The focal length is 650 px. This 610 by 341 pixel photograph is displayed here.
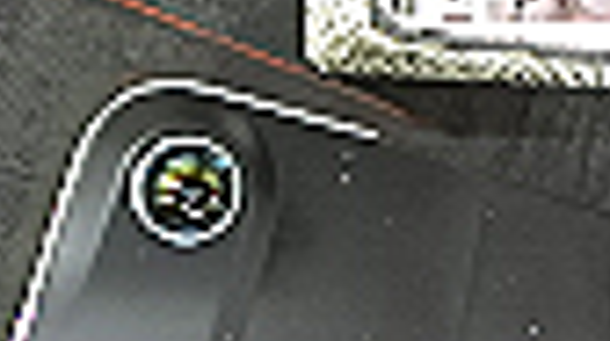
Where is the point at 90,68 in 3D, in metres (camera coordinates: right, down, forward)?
(-0.187, -0.089, 0.573)

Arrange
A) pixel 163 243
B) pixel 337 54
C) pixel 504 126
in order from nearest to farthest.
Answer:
pixel 163 243 < pixel 337 54 < pixel 504 126

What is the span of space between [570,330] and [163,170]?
11.93 inches

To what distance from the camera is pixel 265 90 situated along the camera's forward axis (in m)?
0.621

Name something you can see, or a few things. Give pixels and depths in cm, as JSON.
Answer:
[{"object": "beige basket", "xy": [541, 54], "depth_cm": 52.3}]

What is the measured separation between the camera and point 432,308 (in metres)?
0.374

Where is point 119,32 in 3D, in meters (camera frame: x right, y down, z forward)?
(-0.164, -0.122, 0.579)

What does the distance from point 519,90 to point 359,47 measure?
0.263 metres

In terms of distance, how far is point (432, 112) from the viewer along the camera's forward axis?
2.214 ft

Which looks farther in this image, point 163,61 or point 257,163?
point 163,61

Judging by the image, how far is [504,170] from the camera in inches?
27.69

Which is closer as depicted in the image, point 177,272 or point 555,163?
point 177,272

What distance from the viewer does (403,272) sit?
0.371 metres

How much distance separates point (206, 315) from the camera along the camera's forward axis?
13.00 inches

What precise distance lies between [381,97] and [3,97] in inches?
13.68

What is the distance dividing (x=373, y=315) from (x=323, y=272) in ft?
0.128

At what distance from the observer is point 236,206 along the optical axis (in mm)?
333

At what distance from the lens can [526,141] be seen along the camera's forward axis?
0.710 meters
